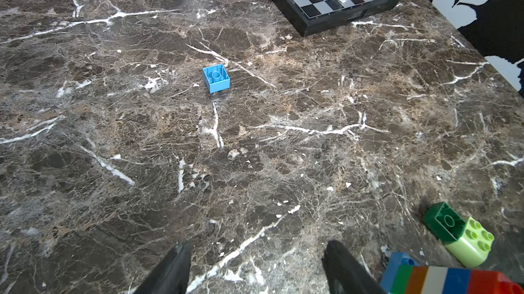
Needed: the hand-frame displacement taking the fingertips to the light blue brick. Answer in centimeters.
5.7 cm to the left, 1.4 cm up, 24.9 cm forward
